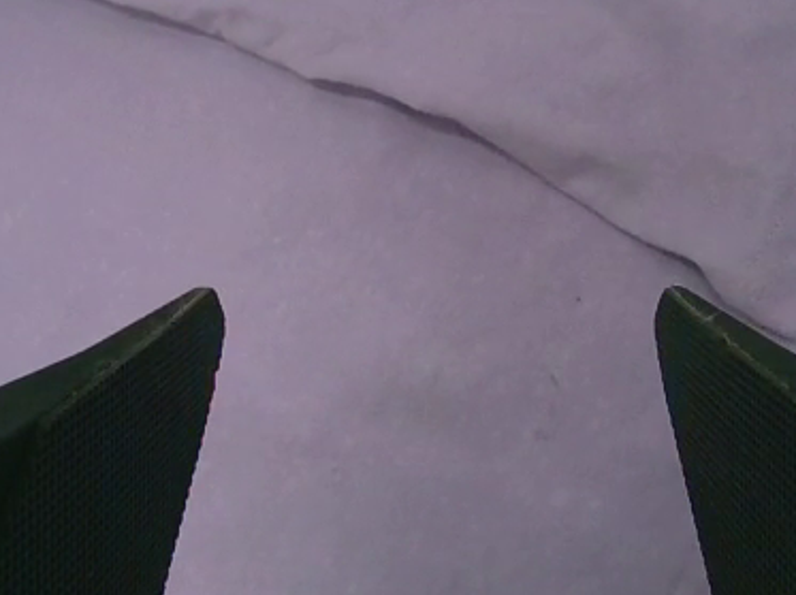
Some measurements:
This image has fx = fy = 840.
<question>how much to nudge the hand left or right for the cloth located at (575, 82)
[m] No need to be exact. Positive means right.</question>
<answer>+0.04</answer>
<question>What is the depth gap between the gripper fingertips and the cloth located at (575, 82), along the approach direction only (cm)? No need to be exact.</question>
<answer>10</answer>
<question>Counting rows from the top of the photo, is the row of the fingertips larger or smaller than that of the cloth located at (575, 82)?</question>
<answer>larger</answer>
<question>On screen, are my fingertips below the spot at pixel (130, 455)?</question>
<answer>no</answer>
